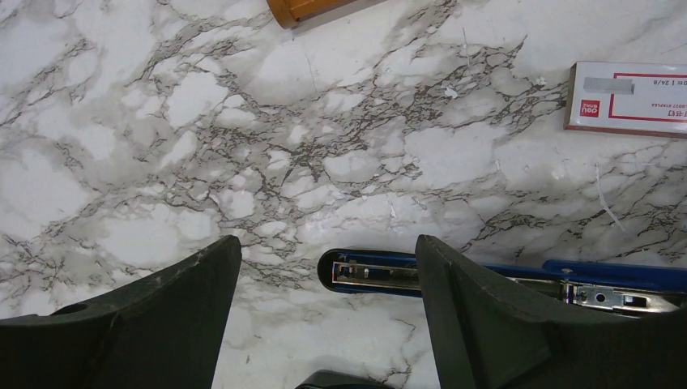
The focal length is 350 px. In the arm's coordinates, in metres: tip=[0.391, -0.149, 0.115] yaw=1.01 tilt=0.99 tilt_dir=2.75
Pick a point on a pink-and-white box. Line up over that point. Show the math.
Pink-and-white box: at (625, 96)
Where the gripper would land: (369, 239)
Error right in the picture ≈ 0.154 m
Error up in the picture ≈ 0.082 m
Picture right, in the arm's axes = (cos(yaw), sin(yaw)) = (cos(1.01), sin(1.01)) = (0.532, 0.847)
Picture up, in the arm's axes = (-sin(yaw), cos(yaw)) = (-0.847, 0.532)
Move = error right × picture right + error up × picture up = 0.154 × (0.532, 0.847) + 0.082 × (-0.847, 0.532) = (0.012, 0.174) m
New position = tip + move = (0.391, -0.149) + (0.012, 0.174) = (0.403, 0.025) m
Distance to move = √(0.012² + 0.174²) = 0.174 m
Lined up before moving (within 0.02 m)? 0.174 ≥ 0.02, so no
